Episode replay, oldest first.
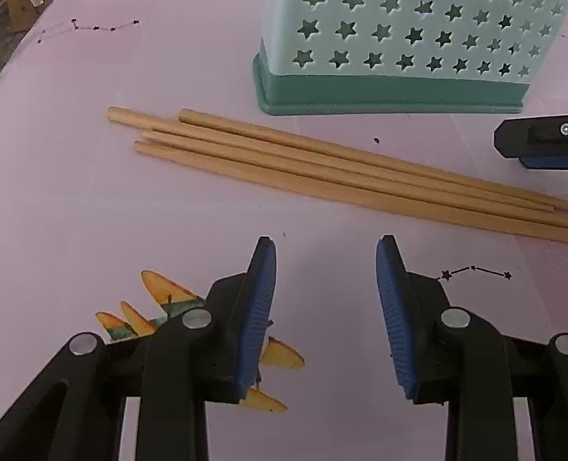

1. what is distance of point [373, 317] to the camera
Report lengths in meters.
Depth: 0.135m.
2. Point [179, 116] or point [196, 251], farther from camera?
The farther one is point [179, 116].
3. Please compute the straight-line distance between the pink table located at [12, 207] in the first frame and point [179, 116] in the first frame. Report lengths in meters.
roughly 0.093m
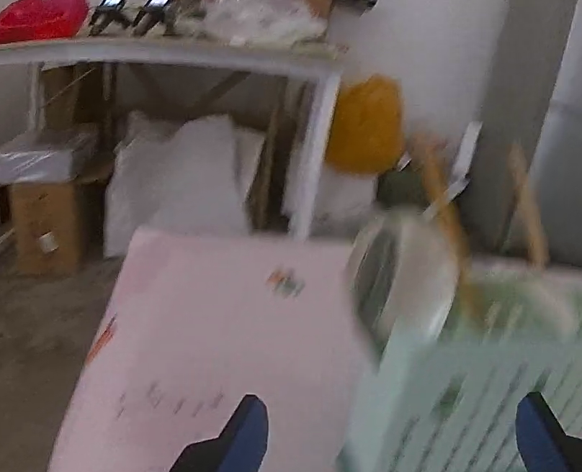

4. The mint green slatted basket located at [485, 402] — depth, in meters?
That's 0.200m.
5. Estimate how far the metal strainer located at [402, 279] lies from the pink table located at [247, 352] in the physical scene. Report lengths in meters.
Estimated: 0.184m.
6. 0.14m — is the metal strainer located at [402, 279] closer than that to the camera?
no
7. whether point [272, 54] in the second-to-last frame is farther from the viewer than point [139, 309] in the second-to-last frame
yes
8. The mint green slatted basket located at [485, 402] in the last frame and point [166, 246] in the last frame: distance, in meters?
Roughly 0.410m.
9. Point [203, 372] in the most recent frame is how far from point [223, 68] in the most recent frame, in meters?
approx 1.762m
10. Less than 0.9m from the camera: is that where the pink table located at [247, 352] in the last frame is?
yes
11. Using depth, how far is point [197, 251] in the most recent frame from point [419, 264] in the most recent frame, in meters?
The distance is about 0.342m.
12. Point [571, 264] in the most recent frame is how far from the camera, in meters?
Close to 1.845m.
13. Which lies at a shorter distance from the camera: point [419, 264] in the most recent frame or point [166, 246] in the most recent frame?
Should be point [419, 264] in the most recent frame.
